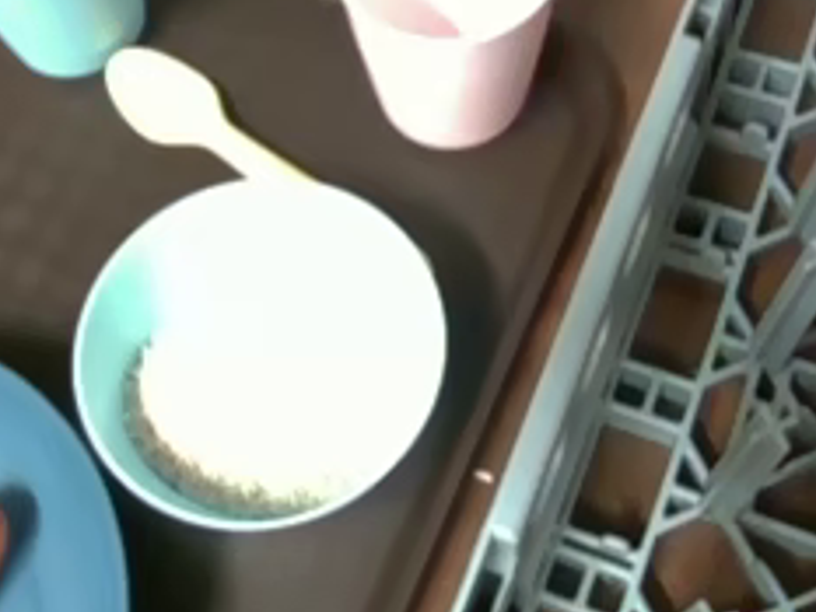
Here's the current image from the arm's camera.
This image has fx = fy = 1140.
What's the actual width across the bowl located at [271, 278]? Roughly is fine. 12 cm
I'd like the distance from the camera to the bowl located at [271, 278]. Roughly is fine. 40 cm
